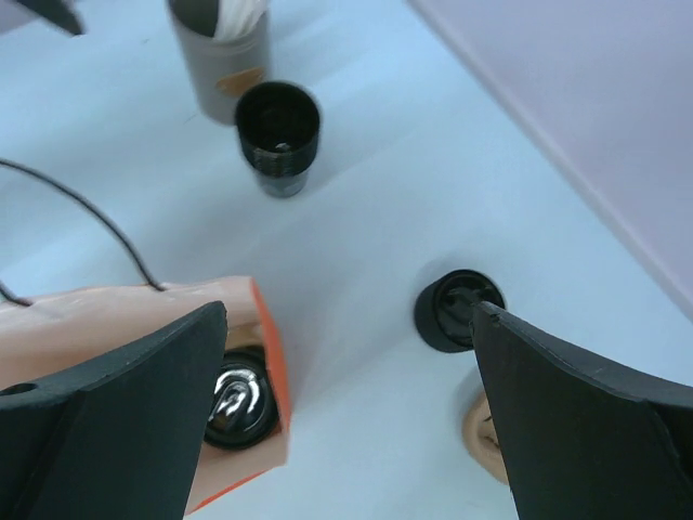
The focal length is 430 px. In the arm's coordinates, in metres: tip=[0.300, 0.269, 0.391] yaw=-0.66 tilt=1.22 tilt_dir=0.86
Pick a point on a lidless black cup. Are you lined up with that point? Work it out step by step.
Lidless black cup: pixel (277, 114)
Going straight down, the gripper lands at: (310, 377)
Offset right in the image ≈ -0.049 m
Offset up in the image ≈ 0.282 m
Image right, in the arm's axes = (cos(yaw), sin(yaw)) = (cos(-0.66), sin(-0.66)) = (0.790, -0.613)
Image up, in the arm's axes = (-sin(yaw), cos(yaw)) = (0.613, 0.790)
Move = offset right × image right + offset up × image up = -0.049 × (0.790, -0.613) + 0.282 × (0.613, 0.790) = (0.134, 0.253) m
New position = tip + move = (0.300, 0.269) + (0.134, 0.253) = (0.434, 0.522) m
Distance to move = √(0.134² + 0.253²) = 0.286 m
Lined up (within 0.02 m)? 0.286 ≥ 0.02, so no
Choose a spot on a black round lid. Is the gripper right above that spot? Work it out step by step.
Black round lid: pixel (444, 309)
Going straight down, the gripper lands at: (310, 377)
Offset right in the image ≈ 0.147 m
Offset up in the image ≈ 0.071 m
Image right, in the arm's axes = (cos(yaw), sin(yaw)) = (cos(-0.66), sin(-0.66)) = (0.790, -0.613)
Image up, in the arm's axes = (-sin(yaw), cos(yaw)) = (0.613, 0.790)
Move = offset right × image right + offset up × image up = 0.147 × (0.790, -0.613) + 0.071 × (0.613, 0.790) = (0.160, -0.034) m
New position = tip + move = (0.300, 0.269) + (0.160, -0.034) = (0.460, 0.235) m
Distance to move = √(0.160² + (-0.034)²) = 0.164 m
Lined up (within 0.02 m)? 0.164 ≥ 0.02, so no
